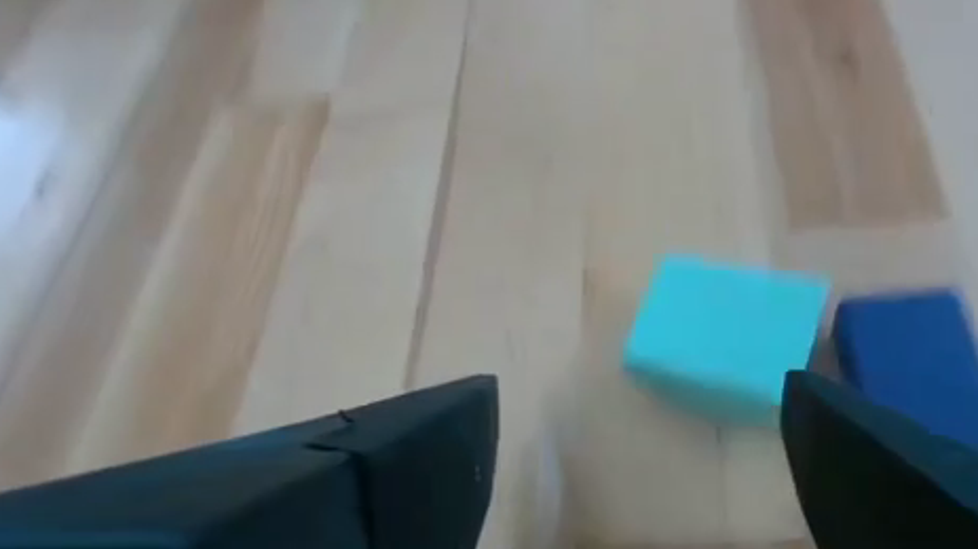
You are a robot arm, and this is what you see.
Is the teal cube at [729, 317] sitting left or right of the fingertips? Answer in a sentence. To bring the tool in line with the teal cube at [729, 317], nudge it right.
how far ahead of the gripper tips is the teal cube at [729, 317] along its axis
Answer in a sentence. Along the tool axis, the teal cube at [729, 317] sits beyond the tool tip by 1.3 inches.
